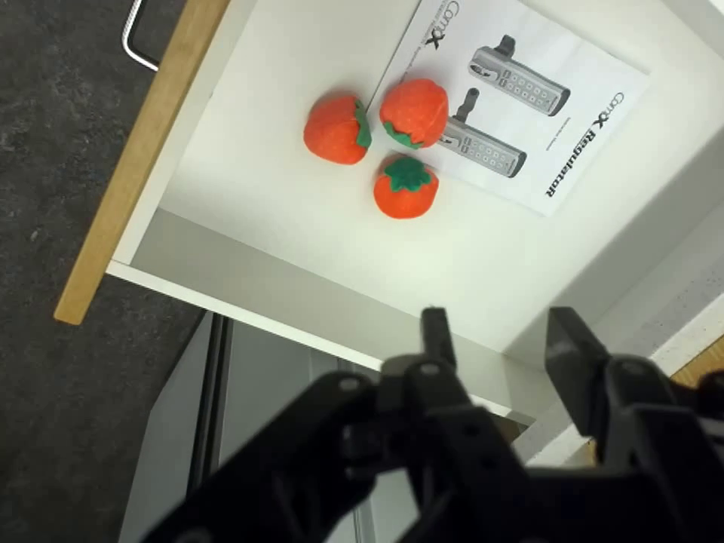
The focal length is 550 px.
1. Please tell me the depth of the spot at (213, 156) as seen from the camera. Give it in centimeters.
About 47.4cm.
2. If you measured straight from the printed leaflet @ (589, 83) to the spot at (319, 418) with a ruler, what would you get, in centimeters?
Straight line: 44.1cm.
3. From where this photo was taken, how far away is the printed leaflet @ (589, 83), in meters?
Estimated at 0.455m.
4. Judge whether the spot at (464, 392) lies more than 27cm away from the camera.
No
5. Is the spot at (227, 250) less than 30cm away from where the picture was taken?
No
